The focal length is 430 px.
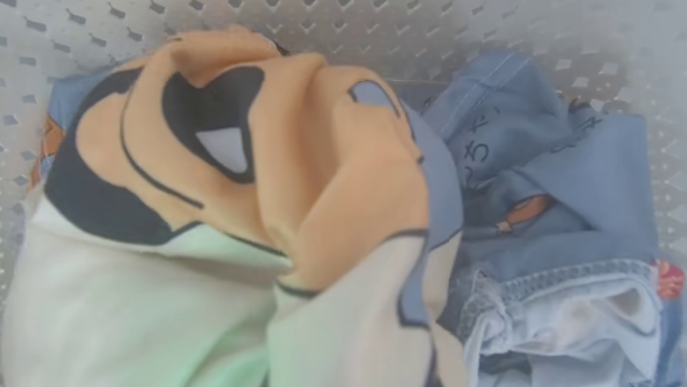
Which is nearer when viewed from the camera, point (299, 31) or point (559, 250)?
point (559, 250)

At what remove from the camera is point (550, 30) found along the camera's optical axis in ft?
0.586

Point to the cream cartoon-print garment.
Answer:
(197,299)

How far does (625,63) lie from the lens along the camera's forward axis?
165mm

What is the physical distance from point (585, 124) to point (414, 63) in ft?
0.282

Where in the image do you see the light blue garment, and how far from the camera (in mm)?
(557, 237), 148 mm

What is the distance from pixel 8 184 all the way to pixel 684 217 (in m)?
0.271

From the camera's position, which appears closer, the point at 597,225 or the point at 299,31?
the point at 597,225

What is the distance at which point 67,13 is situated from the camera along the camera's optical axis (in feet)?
0.519

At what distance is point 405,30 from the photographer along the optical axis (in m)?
0.195

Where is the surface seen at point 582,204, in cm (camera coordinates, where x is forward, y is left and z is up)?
(14.8, -8.5, -0.4)

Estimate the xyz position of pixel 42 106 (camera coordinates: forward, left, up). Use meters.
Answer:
(0.188, 0.127, 0.037)

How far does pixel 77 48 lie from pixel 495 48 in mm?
175

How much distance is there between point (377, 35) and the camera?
7.83 inches

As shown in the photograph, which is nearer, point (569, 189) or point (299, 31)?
point (569, 189)

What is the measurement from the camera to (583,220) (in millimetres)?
151

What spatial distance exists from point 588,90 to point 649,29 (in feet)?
0.117

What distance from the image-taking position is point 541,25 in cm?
17.8

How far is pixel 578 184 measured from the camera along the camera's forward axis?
0.149 m
